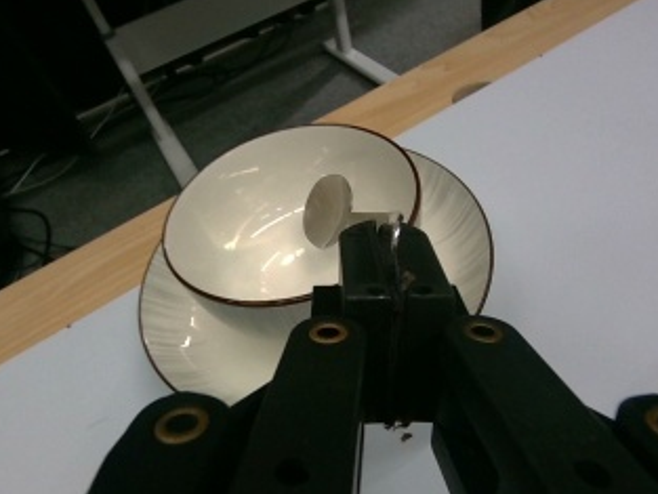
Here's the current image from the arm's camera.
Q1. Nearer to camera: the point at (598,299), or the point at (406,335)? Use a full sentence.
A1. Measured from the camera, the closer of the point at (598,299) and the point at (406,335) is the point at (406,335).

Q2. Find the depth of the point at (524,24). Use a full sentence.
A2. From the lens, the point at (524,24) is about 44 centimeters away.

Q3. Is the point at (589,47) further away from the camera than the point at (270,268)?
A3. yes

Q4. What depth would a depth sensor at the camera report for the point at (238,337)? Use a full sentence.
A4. In camera coordinates, the point at (238,337) has a depth of 24 centimeters.

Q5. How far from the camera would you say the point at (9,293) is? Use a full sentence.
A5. The range from the camera to the point at (9,293) is 34 centimeters.

